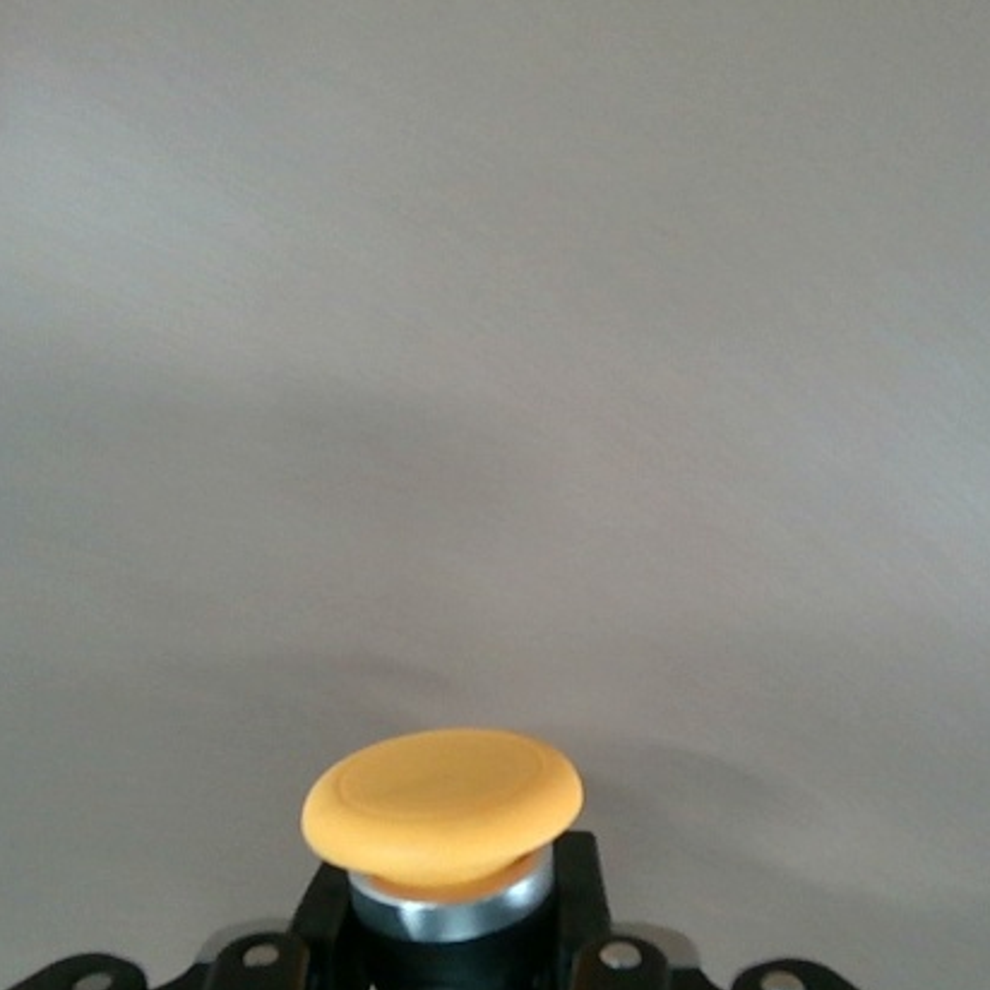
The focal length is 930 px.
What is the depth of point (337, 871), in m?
0.14
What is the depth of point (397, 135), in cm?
17.3
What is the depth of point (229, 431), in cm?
18.1
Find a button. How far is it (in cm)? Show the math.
Location: (443, 815)
Edges: (303, 814), (577, 814)
Size in the image = 577 - 303 = 274 px
True size ≈ 3.6 cm
Depth = focal length * true size / size in the image = 930 * 3.6 / 274 = 12.2 cm
